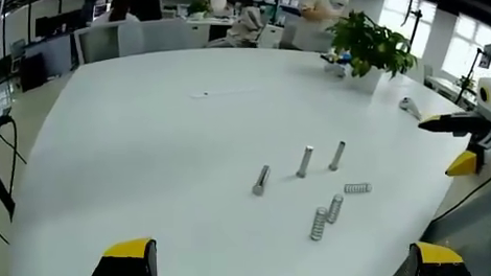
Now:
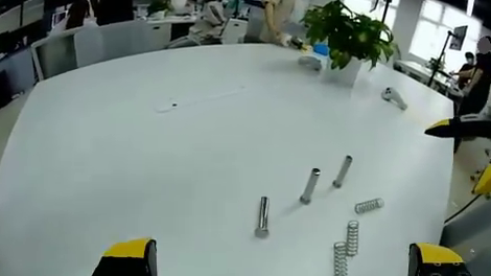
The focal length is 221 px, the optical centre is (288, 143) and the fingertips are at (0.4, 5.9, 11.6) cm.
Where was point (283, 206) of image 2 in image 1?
[281, 176]
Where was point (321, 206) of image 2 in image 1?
[313, 181]
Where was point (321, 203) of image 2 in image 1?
[314, 179]
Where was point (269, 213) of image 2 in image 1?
[267, 178]
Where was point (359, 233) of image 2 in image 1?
[342, 207]
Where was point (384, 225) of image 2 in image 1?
[369, 206]
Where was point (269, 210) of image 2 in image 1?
[268, 176]
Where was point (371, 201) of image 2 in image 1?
[360, 184]
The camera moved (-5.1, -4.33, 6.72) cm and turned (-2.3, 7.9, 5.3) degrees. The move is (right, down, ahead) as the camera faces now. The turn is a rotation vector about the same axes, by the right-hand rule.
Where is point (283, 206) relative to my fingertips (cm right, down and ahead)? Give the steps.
Same point in image 1: (281, 176)
Lens distortion: small
Corrected for the turn = (281, 176) rotated by (2.3, -7.9, -5.3) degrees = (253, 169)
Parallax in y = 169 − 206 = -37 px
Pixels from centre = 169 − 143 = 26 px
Depth = (focal length × move down − pixels from centre × move ahead) ÷ parallax = (221 × (-4.33) − 26 × 6.72) ÷ (-37) = (-956.93 − 174.72) ÷ (-37) = -1131.65 ÷ (-37) = 30.6 cm
Right of the camera ≈ -0.7 cm
Down from the camera ≈ 9.0 cm
From the fingertips = (right, down, depth) − fingertips = (-0.7, 9.0, 30.6) − (0.4, 5.9, 11.6) = (-1.1, 3.1, 19.0) cm
Between the fingers? no
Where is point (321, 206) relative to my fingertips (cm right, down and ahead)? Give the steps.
Same point in image 1: (313, 181)
Lens distortion: small
Corrected for the turn = (313, 181) rotated by (2.3, -7.9, -5.3) degrees = (285, 171)
Parallax in x = 285 − 321 = -36 px
Pixels from centre = 285 − 288 = -3 px
Depth = (focal length × move right − pixels from centre × move ahead) ÷ parallax = (221 × (-5.1) − (-3) × 6.72) ÷ (-36) = (-1127.1 − (-20.16)) ÷ (-36) = -1106.94 ÷ (-36) = 30.7 cm
Right of the camera ≈ 4.7 cm
Down from the camera ≈ 9.1 cm
From the fingertips = (right, down, depth) − fingertips = (4.7, 9.1, 30.7) − (0.4, 5.9, 11.6) = (4.3, 3.2, 19.1) cm
Between the fingers? no
